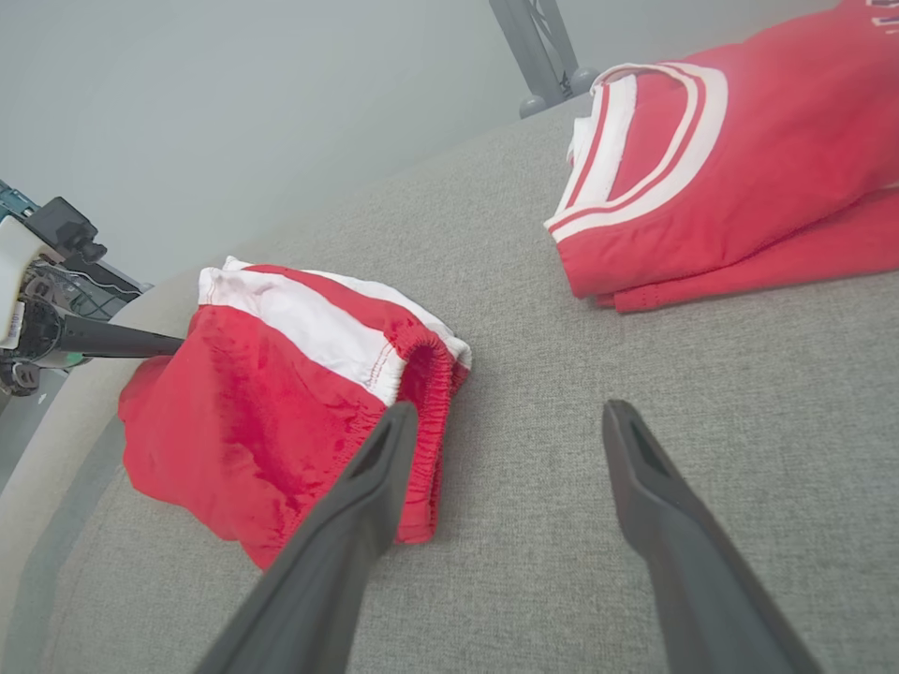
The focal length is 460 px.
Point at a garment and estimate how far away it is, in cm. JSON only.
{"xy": [252, 413], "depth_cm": 23.5}
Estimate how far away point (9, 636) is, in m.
0.338
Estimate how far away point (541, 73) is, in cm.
59.1
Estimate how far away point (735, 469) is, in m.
0.153
